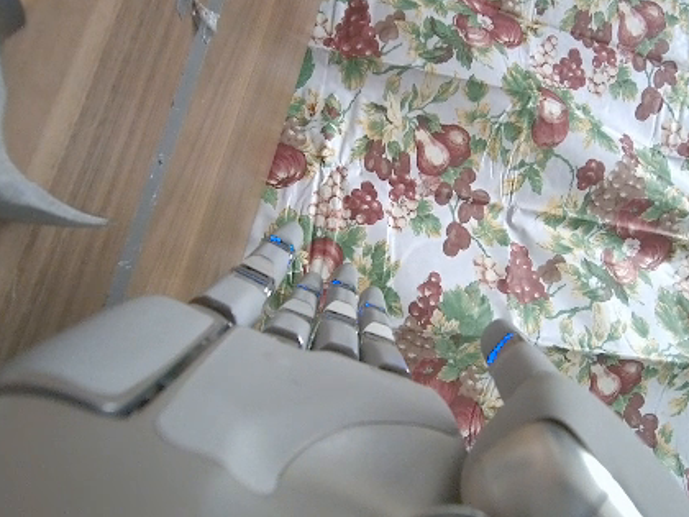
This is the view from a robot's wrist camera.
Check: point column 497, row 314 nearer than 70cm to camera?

yes

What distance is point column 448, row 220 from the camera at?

52.9cm

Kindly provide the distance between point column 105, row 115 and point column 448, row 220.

43.3cm

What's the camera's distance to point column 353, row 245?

50.1cm

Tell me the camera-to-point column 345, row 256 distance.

49.7cm

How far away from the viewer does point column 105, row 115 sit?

19.0cm

